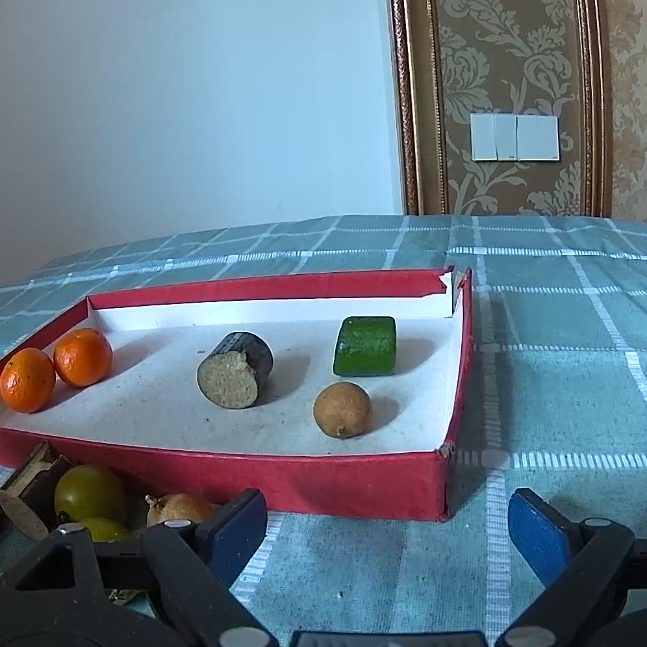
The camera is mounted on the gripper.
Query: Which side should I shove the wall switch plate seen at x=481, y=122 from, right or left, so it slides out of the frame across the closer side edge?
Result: Left
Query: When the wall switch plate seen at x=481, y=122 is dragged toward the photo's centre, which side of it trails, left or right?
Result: Right
